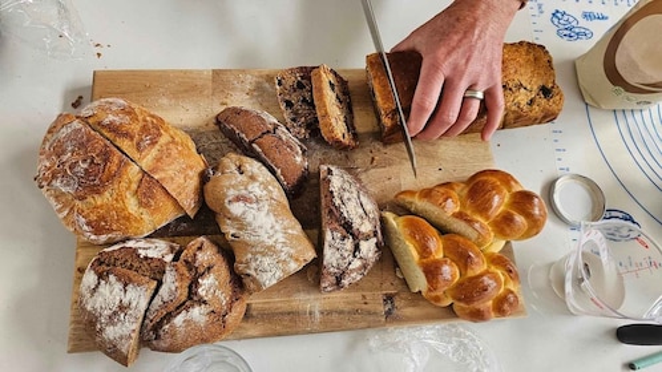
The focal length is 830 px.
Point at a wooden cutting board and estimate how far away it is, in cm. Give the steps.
Pixel: (363, 161)
Edges: (92, 97), (523, 308)
Apparent size = √((523 - 92)² + (308 - 97)²) = 480 px
True size ≈ 53.9 cm
Distance = focal length · true size / apparent size = 830 · 53.9 / 480 = 93.2 cm
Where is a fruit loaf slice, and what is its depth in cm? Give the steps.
Pixel: (334, 108)
Edges: (322, 65), (347, 149)
Apparent size = √((347 - 322)² + (149 - 65)²) = 88 px
True size ≈ 9.8 cm
Distance = focal length · true size / apparent size = 830 · 9.8 / 88 = 92.4 cm
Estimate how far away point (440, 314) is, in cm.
89.6
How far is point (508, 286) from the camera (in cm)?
89.1
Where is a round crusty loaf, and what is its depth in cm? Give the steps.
Pixel: (118, 172)
Edges: (39, 161), (201, 182)
Apparent size = √((201 - 39)² + (182 - 161)²) = 163 px
True size ≈ 16.3 cm
Distance = focal length · true size / apparent size = 830 · 16.3 / 163 = 83.0 cm
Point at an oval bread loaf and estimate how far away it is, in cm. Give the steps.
Pixel: (257, 222)
Edges: (225, 156), (283, 278)
Apparent size = √((283 - 225)² + (278 - 156)²) = 135 px
True size ≈ 13.6 cm
Distance = focal length · true size / apparent size = 830 · 13.6 / 135 = 83.6 cm
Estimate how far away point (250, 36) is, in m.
1.02
